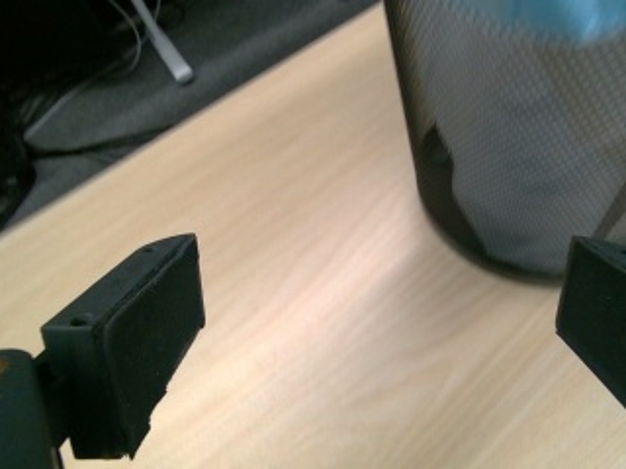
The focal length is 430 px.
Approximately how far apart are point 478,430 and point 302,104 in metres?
0.333

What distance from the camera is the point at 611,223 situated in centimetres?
20.5

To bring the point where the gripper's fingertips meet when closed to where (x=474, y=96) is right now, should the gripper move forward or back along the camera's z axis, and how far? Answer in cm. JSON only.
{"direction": "forward", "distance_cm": 5.8}

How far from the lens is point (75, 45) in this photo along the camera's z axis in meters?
1.674

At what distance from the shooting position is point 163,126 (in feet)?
5.110

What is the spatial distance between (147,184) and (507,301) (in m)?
0.340

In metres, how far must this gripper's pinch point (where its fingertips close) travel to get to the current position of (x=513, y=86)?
0.094

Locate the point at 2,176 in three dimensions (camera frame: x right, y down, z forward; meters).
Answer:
(-1.027, -0.192, 1.476)

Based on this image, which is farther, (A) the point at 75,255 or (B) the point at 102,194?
(B) the point at 102,194

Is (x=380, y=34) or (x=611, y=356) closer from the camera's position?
(x=611, y=356)

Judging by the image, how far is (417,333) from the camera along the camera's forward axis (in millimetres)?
278

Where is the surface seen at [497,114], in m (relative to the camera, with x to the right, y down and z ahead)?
(0.076, -0.050, 0.170)

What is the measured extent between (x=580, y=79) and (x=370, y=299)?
197 millimetres

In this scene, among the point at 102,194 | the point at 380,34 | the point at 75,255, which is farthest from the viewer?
the point at 380,34

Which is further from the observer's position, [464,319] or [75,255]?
[75,255]

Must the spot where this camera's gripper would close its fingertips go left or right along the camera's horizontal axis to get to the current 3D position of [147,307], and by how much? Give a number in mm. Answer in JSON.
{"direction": "left", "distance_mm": 46}

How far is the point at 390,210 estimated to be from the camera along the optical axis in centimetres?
33.7

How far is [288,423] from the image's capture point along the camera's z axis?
0.269 m

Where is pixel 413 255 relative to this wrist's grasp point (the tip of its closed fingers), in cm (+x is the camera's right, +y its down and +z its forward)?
(5.7, 0.8, 19.7)

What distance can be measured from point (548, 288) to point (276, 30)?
1726 millimetres

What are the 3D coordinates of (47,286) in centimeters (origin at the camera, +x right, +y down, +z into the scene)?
(-23.0, 4.5, 38.4)

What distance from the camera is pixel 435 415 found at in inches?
9.79

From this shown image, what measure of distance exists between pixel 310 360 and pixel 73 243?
0.261 meters

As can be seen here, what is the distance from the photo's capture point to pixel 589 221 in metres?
0.206

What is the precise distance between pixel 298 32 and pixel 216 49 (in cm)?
34.8

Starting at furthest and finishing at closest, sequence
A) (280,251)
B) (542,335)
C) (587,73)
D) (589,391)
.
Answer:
(280,251) → (542,335) → (589,391) → (587,73)

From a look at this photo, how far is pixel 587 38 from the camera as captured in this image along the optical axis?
0.101 metres
